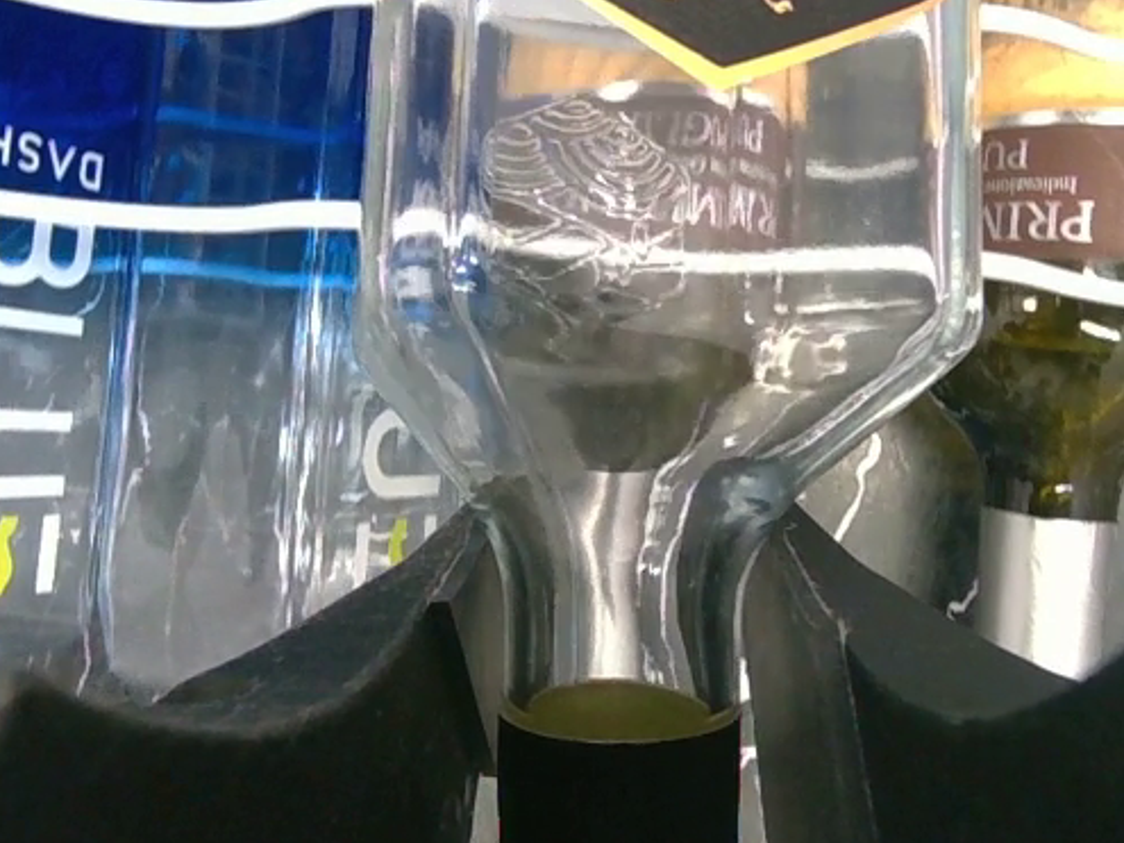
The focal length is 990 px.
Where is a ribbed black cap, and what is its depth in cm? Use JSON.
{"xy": [618, 810], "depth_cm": 11.0}
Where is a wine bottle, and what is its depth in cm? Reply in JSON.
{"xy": [666, 269], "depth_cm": 10.2}
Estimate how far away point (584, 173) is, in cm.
10.0
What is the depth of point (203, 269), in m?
0.26
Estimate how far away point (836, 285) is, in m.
0.11
